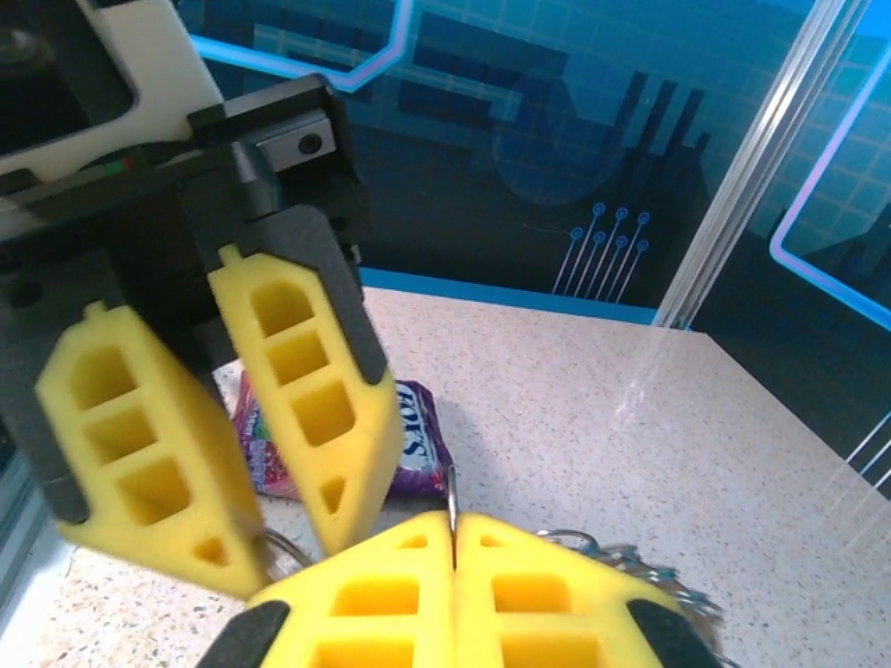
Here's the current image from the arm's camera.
Under 0.5 metres from my fingertips to the snack packet at x=425, y=459?
yes

